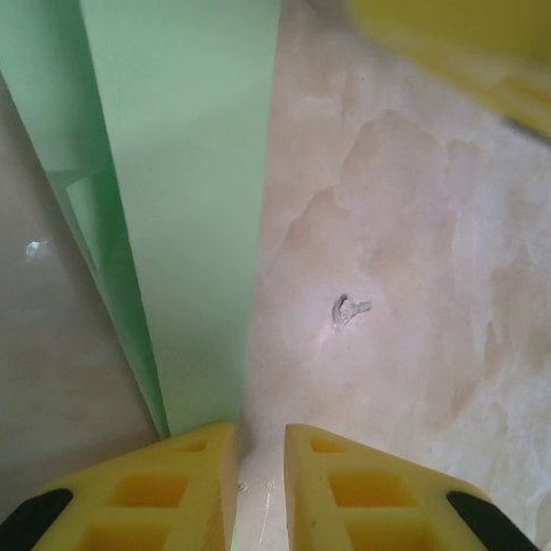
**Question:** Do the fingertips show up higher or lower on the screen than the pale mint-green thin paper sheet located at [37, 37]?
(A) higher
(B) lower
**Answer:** B

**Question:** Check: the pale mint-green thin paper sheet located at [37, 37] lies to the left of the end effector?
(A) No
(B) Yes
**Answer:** B

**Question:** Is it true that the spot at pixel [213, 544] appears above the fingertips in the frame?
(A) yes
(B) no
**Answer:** B

